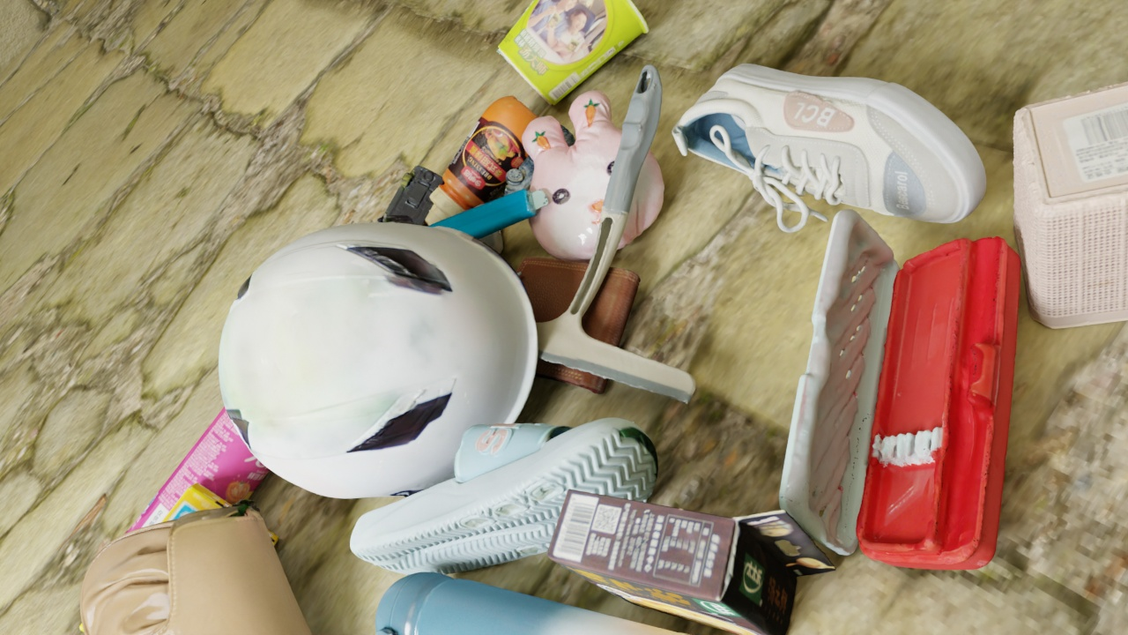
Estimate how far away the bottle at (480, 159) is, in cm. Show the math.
Opposite edges: (513, 95), (429, 223)
Actual span across the line of sight ≈ 15.0 cm
Apparent span = √((513 - 429)² + (223 - 95)²) = 153 px
Focal length ≈ 810 px
Distance from the camera = focal length × actual span / apparent span = 810 × 15.0 / 153 = 79.4 cm
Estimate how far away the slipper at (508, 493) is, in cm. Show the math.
Opposite edges: (349, 537), (657, 459)
Actual span across the line of sight ≈ 22.0 cm
Apparent span = √((657 - 349)² + (537 - 459)²) = 318 px
Distance from the camera = focal length × actual span / apparent span = 810 × 22.0 / 318 = 56.0 cm
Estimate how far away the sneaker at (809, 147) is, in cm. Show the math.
Opposite edges: (673, 135), (985, 173)
Actual span across the line of sight ≈ 22.6 cm
Apparent span = √((985 - 673)² + (173 - 135)²) = 314 px
Distance from the camera = focal length × actual span / apparent span = 810 × 22.6 / 314 = 58.3 cm
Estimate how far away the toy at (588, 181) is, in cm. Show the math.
Opposite edges: (588, 90), (588, 261)
Actual span across the line of sight ≈ 14.7 cm
Apparent span = 261 - 90 = 171 px
Distance from the camera = focal length × actual span / apparent span = 810 × 14.7 / 171 = 69.6 cm
